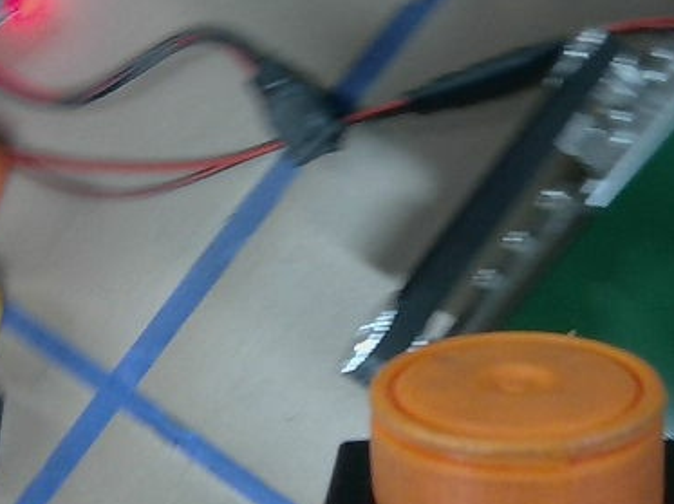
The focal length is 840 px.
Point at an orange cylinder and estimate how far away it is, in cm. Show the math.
Position in the image: (515, 447)
Endpoints: (373, 475), (662, 475)
Span in the image = 662 - 373 = 289 px
Physical span: about 4.4 cm
Distance = focal length * physical span / span in the image = 840 * 4.4 / 289 = 12.8 cm
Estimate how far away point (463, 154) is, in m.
0.293
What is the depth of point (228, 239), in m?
0.300
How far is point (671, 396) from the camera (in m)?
0.228
